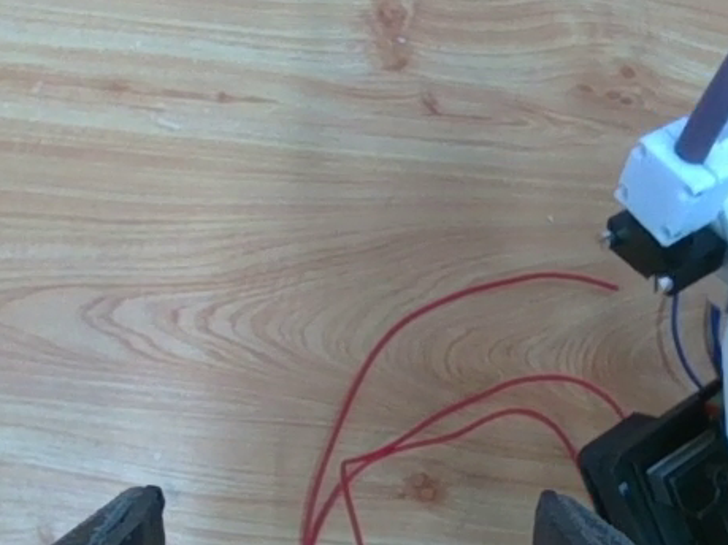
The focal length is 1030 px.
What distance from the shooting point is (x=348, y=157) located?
38.4 cm

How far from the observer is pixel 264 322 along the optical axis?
0.368 meters

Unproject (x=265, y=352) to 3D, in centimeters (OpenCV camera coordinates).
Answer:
(-3.5, 2.9, 36.6)

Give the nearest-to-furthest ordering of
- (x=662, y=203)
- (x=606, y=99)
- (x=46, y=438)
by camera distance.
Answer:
(x=662, y=203), (x=46, y=438), (x=606, y=99)

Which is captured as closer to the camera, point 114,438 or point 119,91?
point 114,438

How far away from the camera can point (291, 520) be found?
356mm

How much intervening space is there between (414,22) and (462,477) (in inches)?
6.71

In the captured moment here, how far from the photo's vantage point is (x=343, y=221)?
38.0cm

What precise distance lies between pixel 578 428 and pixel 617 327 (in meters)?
0.041

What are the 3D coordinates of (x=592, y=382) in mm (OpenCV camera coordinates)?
(84, 41, 381)

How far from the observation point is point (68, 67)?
376 mm

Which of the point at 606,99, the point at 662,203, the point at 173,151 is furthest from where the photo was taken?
the point at 606,99

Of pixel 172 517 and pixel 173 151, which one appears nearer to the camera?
pixel 172 517

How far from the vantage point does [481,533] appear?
364 mm

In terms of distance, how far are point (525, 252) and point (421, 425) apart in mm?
76

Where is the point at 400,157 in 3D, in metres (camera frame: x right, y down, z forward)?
(0.013, -0.041, 0.387)

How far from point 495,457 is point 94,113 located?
0.190 meters

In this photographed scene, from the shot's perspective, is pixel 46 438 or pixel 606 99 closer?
pixel 46 438

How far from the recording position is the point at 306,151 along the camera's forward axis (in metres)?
0.383

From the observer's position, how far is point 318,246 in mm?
376

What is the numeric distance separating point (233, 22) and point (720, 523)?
0.818 feet

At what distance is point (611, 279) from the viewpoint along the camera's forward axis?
0.390m

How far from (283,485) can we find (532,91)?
6.89 inches
